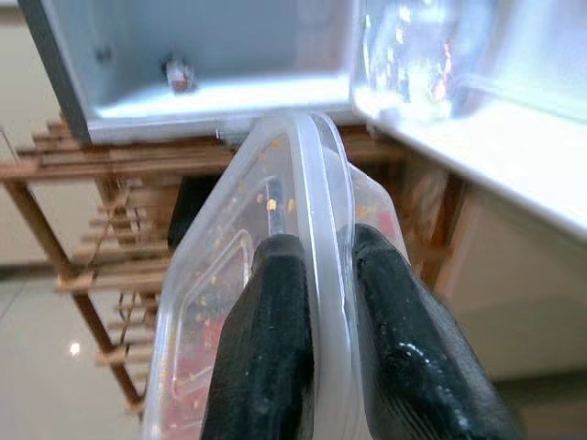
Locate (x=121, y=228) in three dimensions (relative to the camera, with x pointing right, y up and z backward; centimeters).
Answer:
(-33.2, -2.7, -71.6)

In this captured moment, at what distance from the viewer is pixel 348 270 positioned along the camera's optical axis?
81mm

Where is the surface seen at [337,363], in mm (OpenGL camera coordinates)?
(9, -29, -72)

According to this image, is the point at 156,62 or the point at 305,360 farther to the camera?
the point at 156,62

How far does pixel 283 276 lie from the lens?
72mm

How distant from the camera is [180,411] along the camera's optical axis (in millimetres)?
217

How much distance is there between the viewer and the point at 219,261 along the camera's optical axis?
0.699 ft

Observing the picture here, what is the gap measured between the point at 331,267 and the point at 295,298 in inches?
0.59

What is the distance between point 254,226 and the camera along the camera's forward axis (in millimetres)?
172

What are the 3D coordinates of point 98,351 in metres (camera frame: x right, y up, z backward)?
(-0.366, -0.259, -0.695)

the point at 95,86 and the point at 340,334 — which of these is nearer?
the point at 340,334

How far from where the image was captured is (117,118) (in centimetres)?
48.8

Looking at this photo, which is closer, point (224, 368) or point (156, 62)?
point (224, 368)

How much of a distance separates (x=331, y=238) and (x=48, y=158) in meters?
0.528

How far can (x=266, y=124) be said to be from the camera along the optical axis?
15.2 cm

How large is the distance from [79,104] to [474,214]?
542mm

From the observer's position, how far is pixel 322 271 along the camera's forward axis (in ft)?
0.261

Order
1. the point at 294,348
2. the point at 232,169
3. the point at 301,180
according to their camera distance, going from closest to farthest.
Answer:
the point at 294,348
the point at 301,180
the point at 232,169

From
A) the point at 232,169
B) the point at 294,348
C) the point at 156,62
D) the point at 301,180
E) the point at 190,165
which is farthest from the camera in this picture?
the point at 156,62

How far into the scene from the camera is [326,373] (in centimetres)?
7.2

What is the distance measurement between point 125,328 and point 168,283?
0.542m

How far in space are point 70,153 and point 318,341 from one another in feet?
1.752
